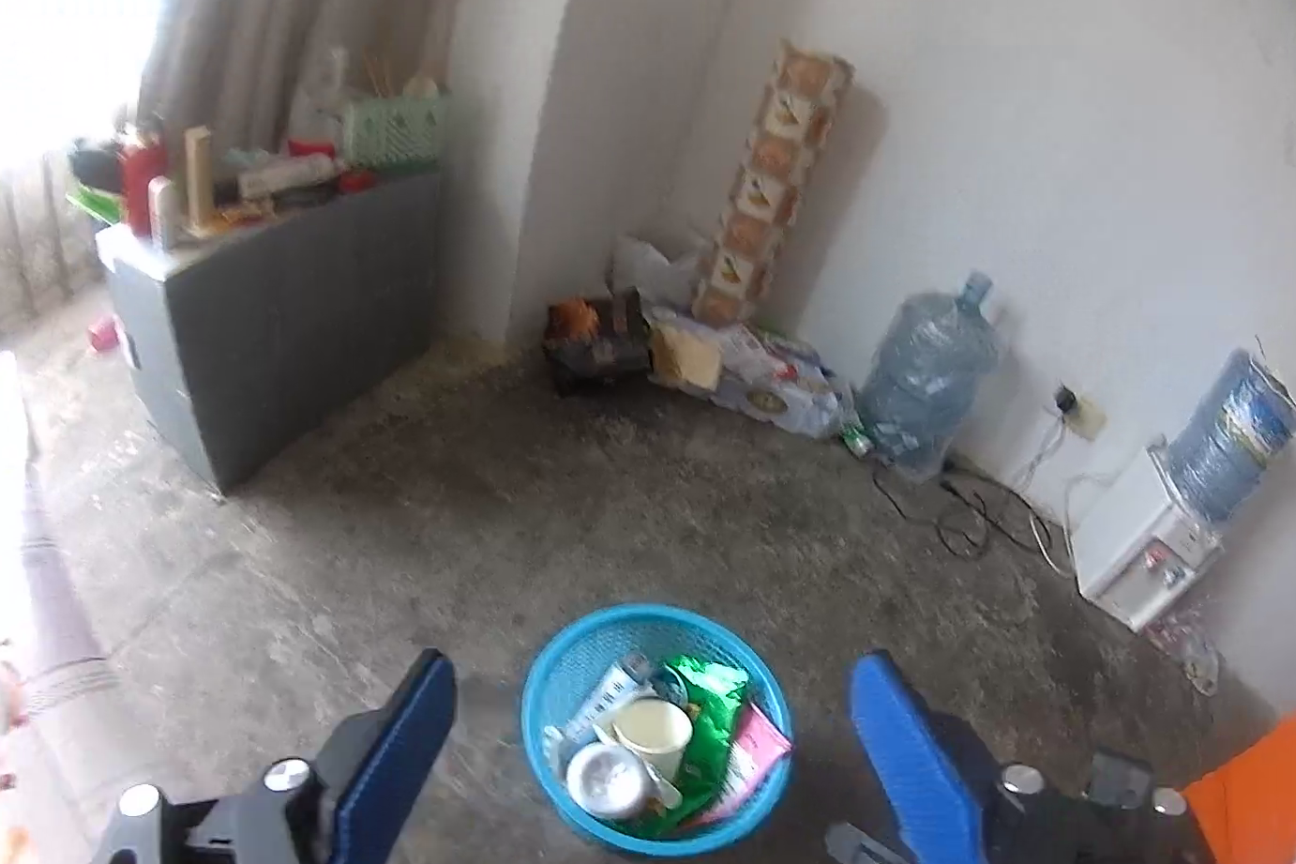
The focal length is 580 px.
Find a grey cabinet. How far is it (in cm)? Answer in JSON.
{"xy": [273, 359], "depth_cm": 74.3}
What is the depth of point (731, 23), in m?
1.02
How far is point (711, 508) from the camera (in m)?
1.03
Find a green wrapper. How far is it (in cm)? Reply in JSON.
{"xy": [711, 711], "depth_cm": 55.2}
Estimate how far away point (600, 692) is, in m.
0.55
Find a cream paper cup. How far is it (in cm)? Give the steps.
Pixel: (655, 732)
Edges: (616, 706), (685, 751)
Span in the image = √((685 − 616)² + (751 − 706)²) = 82 px
Physical span ≈ 7.6 cm
Distance from the camera = focal length × physical span ÷ span in the image = 580 × 7.6 ÷ 82 = 53.8 cm
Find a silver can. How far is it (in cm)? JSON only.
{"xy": [608, 779], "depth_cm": 42.0}
